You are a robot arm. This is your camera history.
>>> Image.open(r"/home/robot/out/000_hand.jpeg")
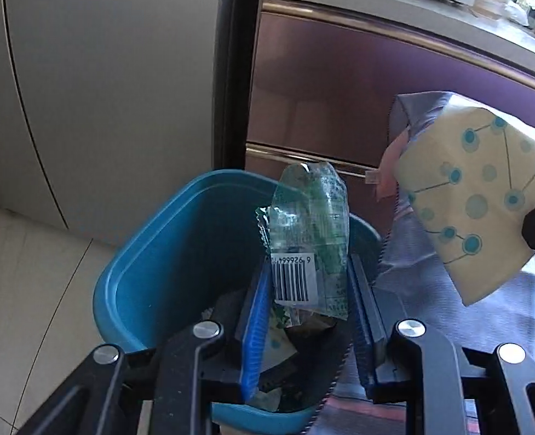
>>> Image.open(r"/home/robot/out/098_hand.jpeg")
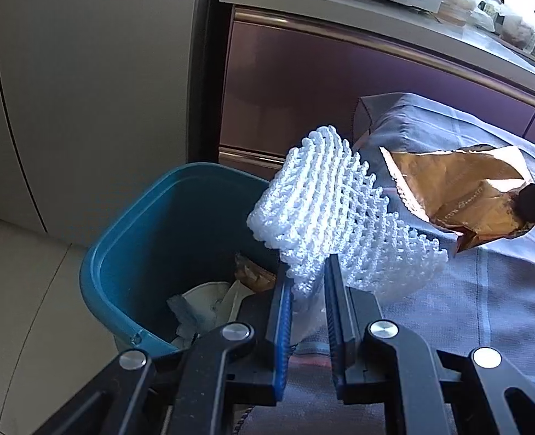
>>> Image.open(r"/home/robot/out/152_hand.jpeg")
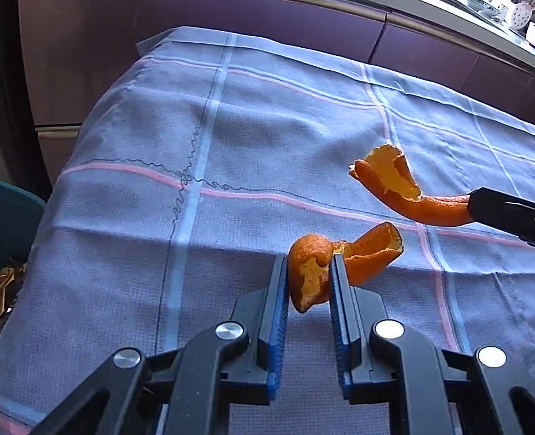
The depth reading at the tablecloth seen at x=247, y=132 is 248 mm.
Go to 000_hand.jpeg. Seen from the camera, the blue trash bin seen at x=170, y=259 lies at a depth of 306 mm.
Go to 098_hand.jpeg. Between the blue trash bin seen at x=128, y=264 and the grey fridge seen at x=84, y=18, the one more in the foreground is the blue trash bin.
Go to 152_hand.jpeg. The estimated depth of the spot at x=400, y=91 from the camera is 369 mm.
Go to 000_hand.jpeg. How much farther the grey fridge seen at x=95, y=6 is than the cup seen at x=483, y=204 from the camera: 329 mm.
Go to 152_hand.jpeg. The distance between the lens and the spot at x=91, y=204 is 177 mm.
